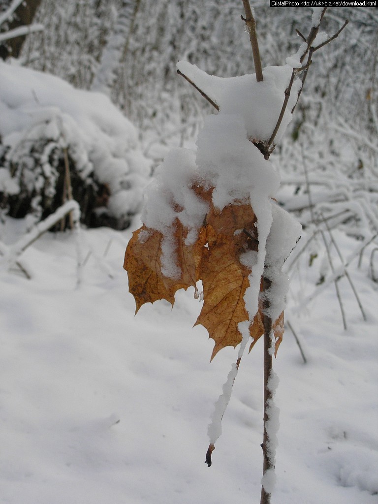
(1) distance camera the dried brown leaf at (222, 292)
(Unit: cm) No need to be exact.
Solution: 41 cm
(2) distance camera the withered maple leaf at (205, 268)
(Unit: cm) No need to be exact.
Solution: 40 cm
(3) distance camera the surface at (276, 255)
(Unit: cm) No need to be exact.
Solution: 40 cm
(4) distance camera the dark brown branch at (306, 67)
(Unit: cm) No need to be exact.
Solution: 36 cm
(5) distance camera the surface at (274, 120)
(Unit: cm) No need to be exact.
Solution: 39 cm
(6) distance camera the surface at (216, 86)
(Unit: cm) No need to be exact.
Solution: 41 cm
